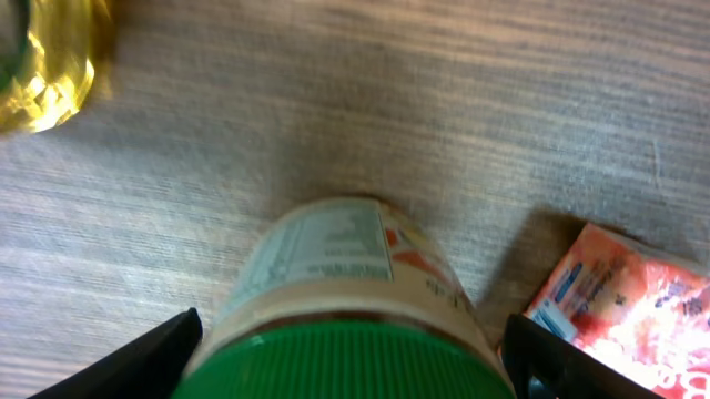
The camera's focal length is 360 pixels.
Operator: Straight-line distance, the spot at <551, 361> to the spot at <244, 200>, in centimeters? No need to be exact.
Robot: Somewhere around 9 centimeters.
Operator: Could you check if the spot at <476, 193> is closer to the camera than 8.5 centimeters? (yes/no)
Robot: No.
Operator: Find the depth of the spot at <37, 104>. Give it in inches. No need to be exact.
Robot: 4 inches or so.
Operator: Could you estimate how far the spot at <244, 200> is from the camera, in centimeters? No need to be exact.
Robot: The spot at <244, 200> sits about 11 centimeters away.
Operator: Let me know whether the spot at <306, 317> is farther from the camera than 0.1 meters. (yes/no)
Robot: No.
